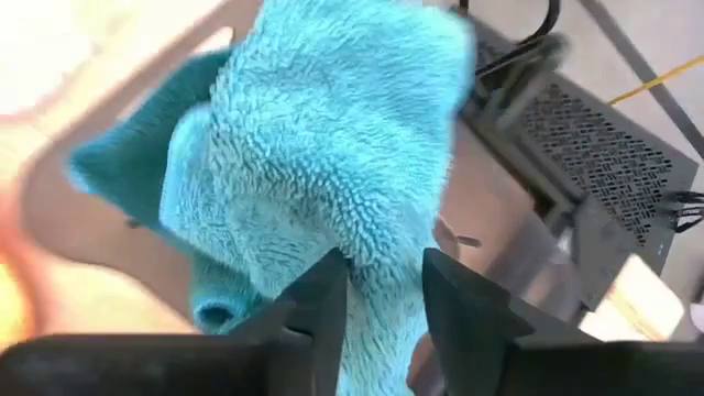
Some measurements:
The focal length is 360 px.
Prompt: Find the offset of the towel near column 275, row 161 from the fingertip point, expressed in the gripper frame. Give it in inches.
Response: 1.4 to the left, 1.1 up and 0.4 forward

